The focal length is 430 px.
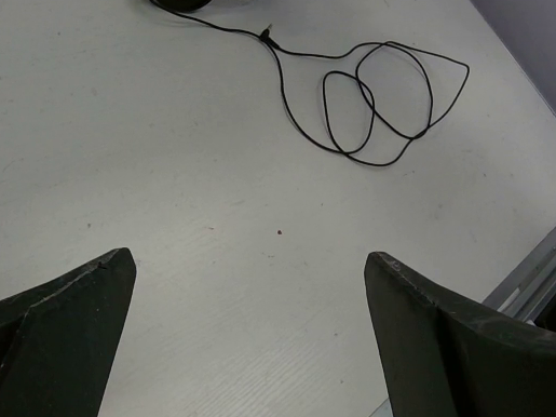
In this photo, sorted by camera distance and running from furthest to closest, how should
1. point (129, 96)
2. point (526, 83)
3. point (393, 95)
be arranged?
point (526, 83)
point (393, 95)
point (129, 96)

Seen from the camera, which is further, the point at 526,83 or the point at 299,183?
the point at 526,83

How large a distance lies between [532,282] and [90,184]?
0.495 meters

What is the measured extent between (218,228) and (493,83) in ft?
1.584

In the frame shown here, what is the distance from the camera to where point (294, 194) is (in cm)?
39.8

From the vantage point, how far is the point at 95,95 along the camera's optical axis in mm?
351

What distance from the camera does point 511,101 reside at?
2.023ft

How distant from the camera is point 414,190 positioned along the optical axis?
46.7cm

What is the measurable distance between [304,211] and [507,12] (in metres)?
0.565

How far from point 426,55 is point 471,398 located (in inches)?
22.56

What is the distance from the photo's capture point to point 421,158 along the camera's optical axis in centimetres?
49.1

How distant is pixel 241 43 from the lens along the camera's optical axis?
17.31 inches

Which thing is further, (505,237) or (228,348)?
(505,237)

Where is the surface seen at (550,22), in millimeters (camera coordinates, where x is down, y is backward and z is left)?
(-289, -669, -422)

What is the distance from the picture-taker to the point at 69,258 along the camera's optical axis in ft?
0.972

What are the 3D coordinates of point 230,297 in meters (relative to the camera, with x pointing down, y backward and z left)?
(0.071, -0.336, 0.038)

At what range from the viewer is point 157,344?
0.301 metres

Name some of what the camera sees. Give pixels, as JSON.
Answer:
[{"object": "long thin black cord", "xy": [397, 45]}]
